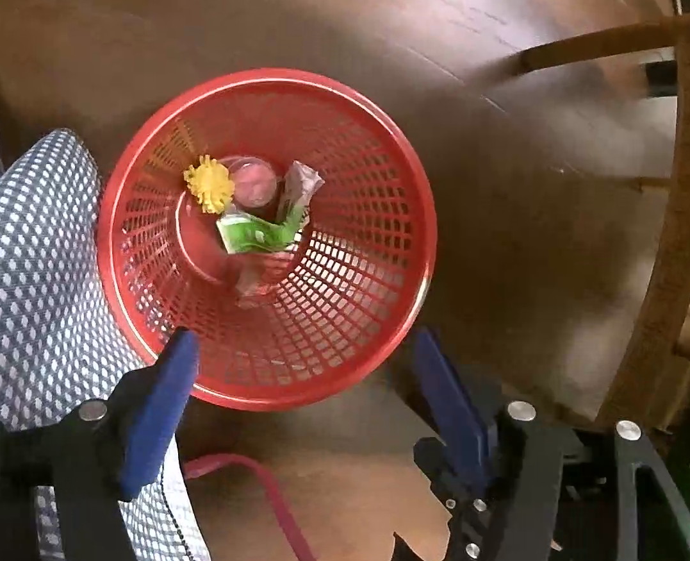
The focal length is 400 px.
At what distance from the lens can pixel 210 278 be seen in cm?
37.5

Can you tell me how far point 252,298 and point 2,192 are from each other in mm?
278

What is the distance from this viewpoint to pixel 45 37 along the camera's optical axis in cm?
25.3

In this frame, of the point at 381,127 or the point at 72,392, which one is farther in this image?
the point at 381,127

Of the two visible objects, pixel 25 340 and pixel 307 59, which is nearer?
pixel 25 340

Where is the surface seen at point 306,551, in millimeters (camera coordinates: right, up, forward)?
(-31, -280, 334)

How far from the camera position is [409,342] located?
500 millimetres

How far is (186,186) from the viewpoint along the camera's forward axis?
13.43 inches

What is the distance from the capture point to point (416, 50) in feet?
1.354

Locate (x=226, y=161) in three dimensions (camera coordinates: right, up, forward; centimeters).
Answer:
(-11.1, 11.1, 34.5)

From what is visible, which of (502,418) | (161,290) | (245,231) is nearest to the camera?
(502,418)

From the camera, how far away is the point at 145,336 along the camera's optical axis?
206 mm

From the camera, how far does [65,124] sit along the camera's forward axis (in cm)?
29.0

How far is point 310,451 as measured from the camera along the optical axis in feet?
1.584

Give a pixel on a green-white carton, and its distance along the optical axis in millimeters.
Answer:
(256, 231), 340 millimeters

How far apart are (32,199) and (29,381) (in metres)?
0.077

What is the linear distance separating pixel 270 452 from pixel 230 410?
85 mm

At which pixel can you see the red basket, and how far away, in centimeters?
(272, 379), 26.3 centimeters

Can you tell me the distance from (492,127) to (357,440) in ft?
1.502
